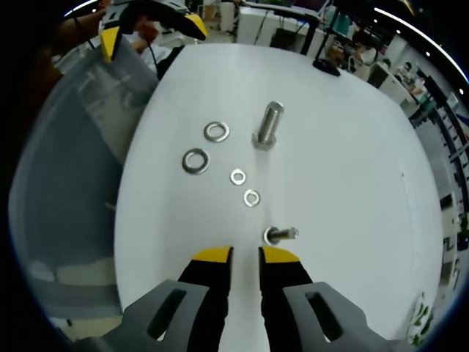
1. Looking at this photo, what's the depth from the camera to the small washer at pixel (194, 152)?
19.0 cm
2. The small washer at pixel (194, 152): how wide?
3.4 cm
